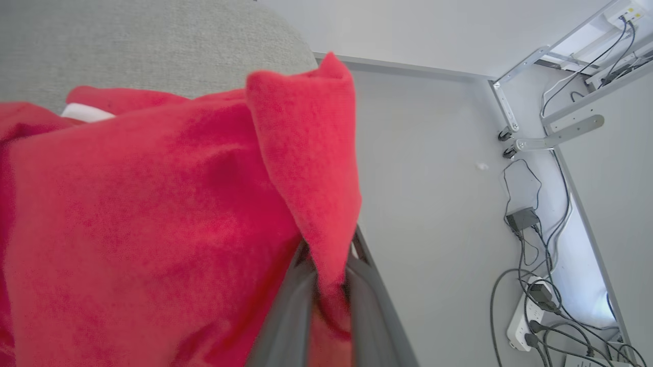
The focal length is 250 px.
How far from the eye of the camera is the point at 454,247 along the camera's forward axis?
22.84 inches

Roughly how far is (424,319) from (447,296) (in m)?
0.08

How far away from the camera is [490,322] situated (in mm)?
553

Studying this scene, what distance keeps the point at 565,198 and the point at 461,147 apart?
0.41 m

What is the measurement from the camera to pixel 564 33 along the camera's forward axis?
63.9 cm

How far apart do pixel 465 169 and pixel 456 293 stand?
312 mm

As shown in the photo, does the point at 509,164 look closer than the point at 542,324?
No

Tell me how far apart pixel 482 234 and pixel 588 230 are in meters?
0.34

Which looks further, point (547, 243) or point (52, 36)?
point (547, 243)

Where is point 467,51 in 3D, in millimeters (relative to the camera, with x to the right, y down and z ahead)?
(375, -348, 659)

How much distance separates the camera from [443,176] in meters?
0.63

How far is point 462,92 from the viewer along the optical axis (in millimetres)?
755

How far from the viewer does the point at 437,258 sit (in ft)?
1.83

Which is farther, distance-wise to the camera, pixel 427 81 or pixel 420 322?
pixel 427 81

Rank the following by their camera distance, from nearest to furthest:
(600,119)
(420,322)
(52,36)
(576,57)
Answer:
(52,36) → (420,322) → (600,119) → (576,57)

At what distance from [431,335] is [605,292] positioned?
0.65 meters

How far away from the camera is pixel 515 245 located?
0.64 metres

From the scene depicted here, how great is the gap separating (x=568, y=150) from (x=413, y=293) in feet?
2.07

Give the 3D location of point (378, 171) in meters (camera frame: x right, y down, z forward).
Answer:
(0.122, -0.025, 0.578)

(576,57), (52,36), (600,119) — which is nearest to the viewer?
(52,36)

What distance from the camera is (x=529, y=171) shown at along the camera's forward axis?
0.74m

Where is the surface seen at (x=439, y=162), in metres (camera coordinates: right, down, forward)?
(0.291, -0.051, 0.643)

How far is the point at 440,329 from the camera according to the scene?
511 millimetres
